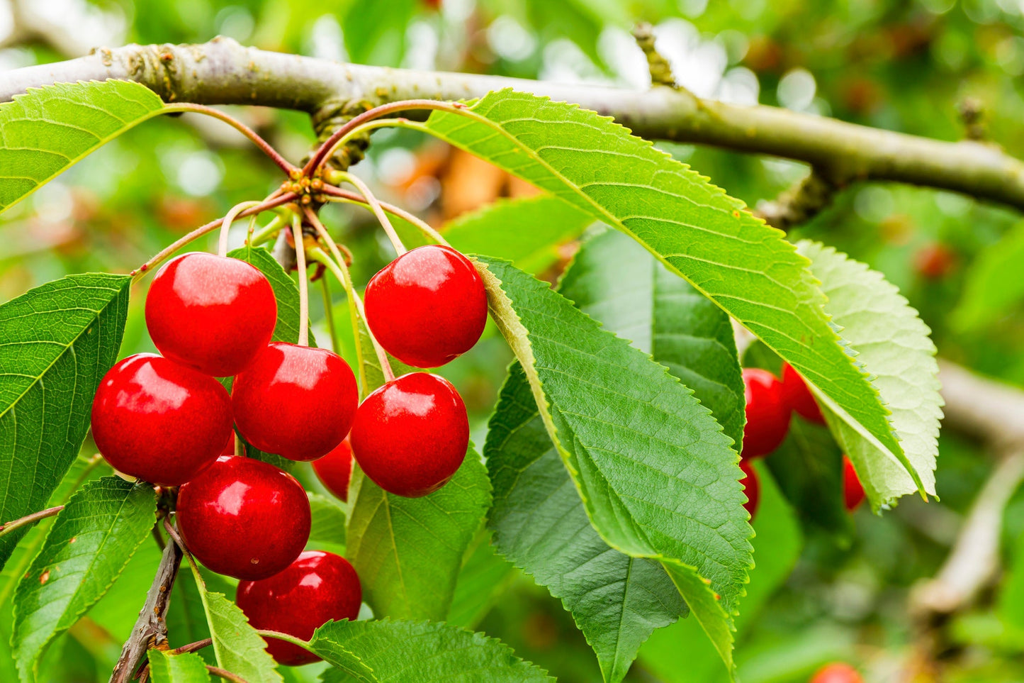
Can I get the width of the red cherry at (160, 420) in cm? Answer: 2.1 cm
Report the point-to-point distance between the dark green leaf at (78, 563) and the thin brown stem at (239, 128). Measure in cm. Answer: 8.2 cm
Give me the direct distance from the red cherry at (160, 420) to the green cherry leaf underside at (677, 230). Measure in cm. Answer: 8.7 cm
